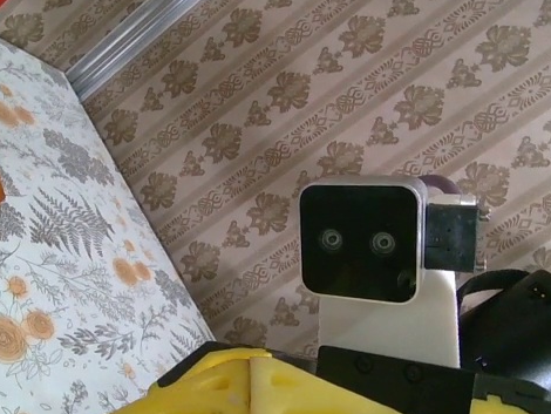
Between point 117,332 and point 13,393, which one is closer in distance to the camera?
point 13,393

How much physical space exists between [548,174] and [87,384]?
611mm

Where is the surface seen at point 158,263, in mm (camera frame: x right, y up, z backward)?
(-167, -81, -643)

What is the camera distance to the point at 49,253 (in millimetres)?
441

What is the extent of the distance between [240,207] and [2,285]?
40.5 cm

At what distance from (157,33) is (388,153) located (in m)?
0.447

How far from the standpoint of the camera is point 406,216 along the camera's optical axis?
14.9 centimetres

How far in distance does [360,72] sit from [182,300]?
429 mm

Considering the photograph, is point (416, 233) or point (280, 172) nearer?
point (416, 233)

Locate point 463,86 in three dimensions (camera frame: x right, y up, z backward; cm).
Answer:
(26.4, 17.0, -66.4)

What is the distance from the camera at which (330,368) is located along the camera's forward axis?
16.1 centimetres

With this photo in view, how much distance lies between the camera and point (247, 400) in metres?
0.073

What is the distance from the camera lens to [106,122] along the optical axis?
0.800m

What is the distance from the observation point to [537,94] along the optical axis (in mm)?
641

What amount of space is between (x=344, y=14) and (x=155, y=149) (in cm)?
37.3

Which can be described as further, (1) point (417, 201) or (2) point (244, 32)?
(2) point (244, 32)

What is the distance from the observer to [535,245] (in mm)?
624

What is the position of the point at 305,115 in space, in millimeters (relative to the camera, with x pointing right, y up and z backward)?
(45, 141, -714)

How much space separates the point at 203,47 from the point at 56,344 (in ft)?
1.819

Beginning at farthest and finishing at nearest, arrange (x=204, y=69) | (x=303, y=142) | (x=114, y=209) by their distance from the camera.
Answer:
(x=204, y=69)
(x=303, y=142)
(x=114, y=209)

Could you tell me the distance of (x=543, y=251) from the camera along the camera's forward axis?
2.037 ft

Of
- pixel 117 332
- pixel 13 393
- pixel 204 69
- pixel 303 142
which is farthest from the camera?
pixel 204 69

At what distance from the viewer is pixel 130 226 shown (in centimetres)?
63.3
